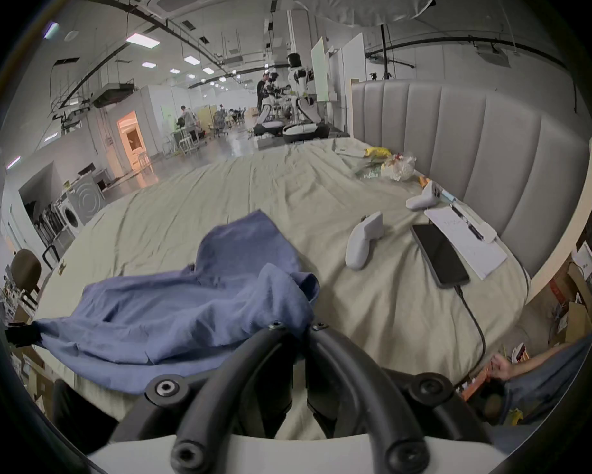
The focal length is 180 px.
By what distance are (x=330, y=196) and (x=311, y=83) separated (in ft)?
9.127

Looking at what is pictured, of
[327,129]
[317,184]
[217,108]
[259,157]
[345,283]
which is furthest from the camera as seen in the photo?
[217,108]

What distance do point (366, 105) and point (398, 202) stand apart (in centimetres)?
63.7

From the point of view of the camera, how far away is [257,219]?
1.343ft

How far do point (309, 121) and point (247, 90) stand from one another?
182.33 inches

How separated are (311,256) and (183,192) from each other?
24.76 inches

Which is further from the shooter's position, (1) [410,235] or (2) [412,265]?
(1) [410,235]

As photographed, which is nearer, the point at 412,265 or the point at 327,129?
the point at 412,265

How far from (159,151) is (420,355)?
7.780 meters

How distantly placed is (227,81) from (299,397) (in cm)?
775.4

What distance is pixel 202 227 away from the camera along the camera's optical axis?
436 millimetres

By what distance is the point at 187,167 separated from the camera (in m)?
3.166

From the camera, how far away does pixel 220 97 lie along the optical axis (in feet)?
16.407

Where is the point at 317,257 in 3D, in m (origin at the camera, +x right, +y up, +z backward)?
(0.039, -0.036, -0.323)

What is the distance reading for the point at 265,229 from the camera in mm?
382

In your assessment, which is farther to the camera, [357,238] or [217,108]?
[217,108]

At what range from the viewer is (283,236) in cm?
36.6

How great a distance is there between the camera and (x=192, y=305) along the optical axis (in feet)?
0.836

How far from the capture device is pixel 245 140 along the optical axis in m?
4.011

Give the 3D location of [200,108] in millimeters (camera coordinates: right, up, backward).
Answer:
(-3315, 4431, -4758)

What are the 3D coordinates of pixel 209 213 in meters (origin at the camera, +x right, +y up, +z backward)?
(-0.248, 0.066, -0.484)

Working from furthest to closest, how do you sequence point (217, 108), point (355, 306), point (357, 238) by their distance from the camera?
1. point (217, 108)
2. point (357, 238)
3. point (355, 306)

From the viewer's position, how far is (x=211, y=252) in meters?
0.337
